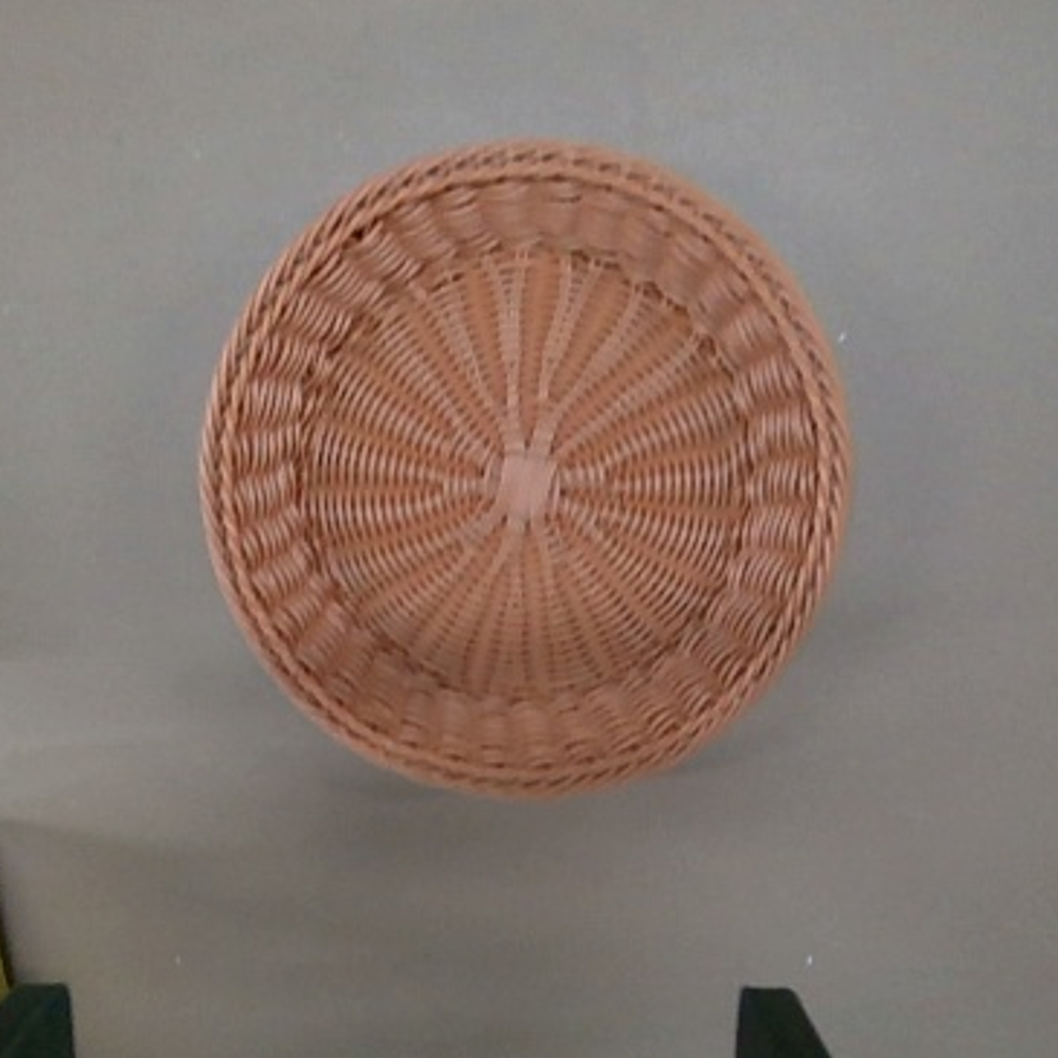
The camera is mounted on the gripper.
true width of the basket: 0.291m.
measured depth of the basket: 0.544m.
